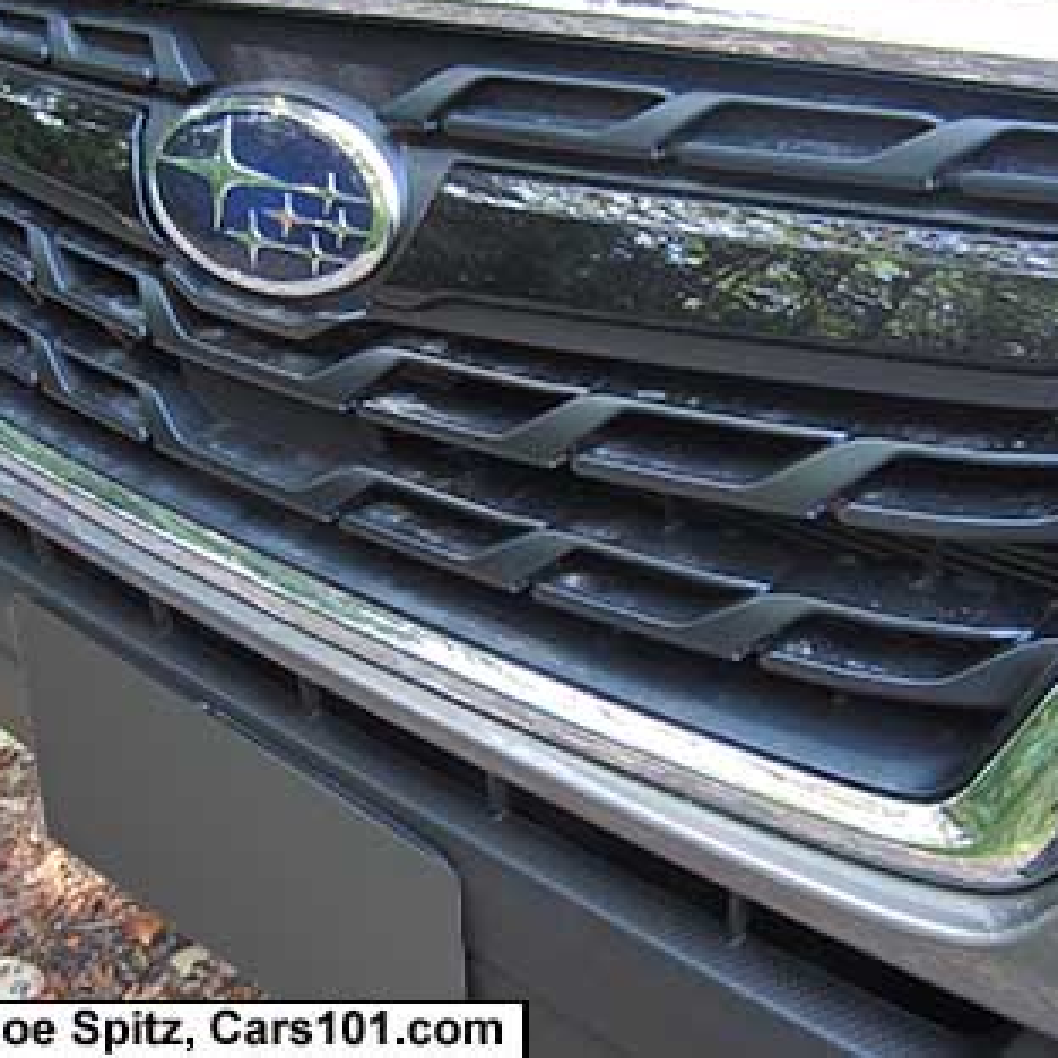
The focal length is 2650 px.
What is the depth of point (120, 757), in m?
1.24
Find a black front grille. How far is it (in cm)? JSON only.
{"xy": [557, 401], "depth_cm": 106.9}
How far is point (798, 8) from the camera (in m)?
0.99
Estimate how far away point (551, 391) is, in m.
1.07
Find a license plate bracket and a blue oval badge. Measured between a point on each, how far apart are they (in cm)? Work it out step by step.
License plate bracket: pixel (232, 832), depth ≈ 119.1 cm
Blue oval badge: pixel (276, 191), depth ≈ 112.2 cm
Difference across the image ≈ 28.5 cm
Depth difference = 119.1 − 112.2 = 6.9 cm
Straight-line distance = √(difference across the image² + depth difference²) = √(28.5² + 6.9²) = 29.3 cm
